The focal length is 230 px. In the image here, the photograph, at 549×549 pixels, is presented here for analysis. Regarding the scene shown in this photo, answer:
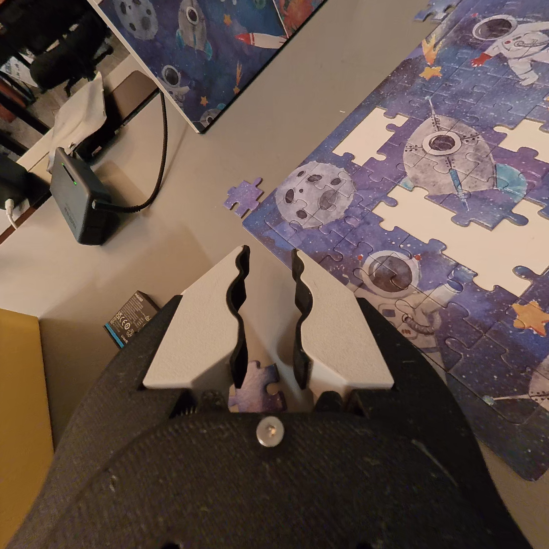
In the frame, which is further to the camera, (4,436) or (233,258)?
(4,436)

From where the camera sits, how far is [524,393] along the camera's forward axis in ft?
0.353

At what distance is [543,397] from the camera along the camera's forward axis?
4.14 inches

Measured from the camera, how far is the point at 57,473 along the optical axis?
1.83 inches

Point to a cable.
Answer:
(165, 146)

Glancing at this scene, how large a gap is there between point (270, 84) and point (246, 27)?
0.179 feet

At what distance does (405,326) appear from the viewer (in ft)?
0.433

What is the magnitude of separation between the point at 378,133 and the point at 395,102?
1.30 inches

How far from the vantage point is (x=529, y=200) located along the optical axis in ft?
0.437

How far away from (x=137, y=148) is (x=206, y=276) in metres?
0.279

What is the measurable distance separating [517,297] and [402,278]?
54 mm

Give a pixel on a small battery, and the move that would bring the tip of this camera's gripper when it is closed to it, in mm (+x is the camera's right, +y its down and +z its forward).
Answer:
[127, 320], offset (-117, 51, 31)

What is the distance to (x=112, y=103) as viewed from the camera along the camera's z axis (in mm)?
357

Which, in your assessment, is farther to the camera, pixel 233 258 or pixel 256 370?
pixel 256 370

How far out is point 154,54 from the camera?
0.676 feet

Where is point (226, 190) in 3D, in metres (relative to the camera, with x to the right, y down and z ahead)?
(-0.045, -0.078, 0.215)

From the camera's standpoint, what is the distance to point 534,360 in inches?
4.34

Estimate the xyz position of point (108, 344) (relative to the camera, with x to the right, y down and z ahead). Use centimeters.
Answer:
(-14.2, 6.0, 19.7)

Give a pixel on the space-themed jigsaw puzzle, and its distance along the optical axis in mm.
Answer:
(335, 249), 161 mm

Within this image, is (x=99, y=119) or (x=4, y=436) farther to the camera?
(x=99, y=119)
